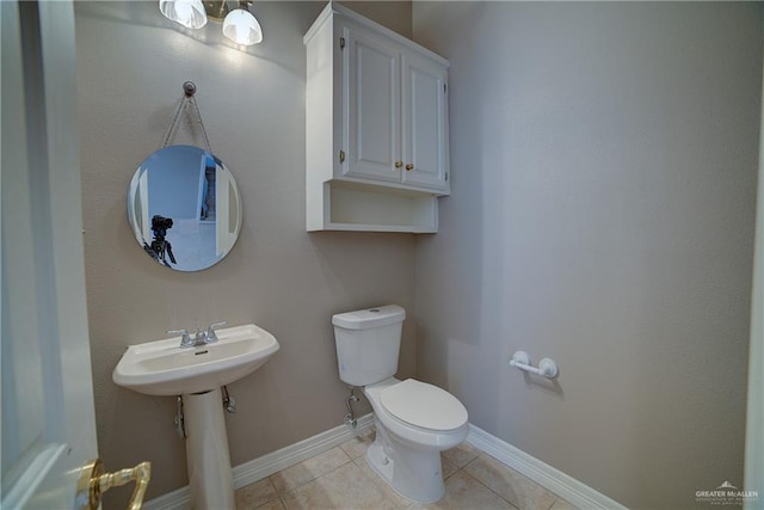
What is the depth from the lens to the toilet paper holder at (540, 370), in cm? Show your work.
Opposite edges: (511, 357), (558, 372)
Actual size across the view ≈ 24.3 cm
Size in pixels = √((558 − 511)² + (372 − 357)²) = 49 px
Focal length ≈ 300 px
Depth = focal length × actual size / size in pixels = 300 × 24.3 / 49 = 148.8 cm
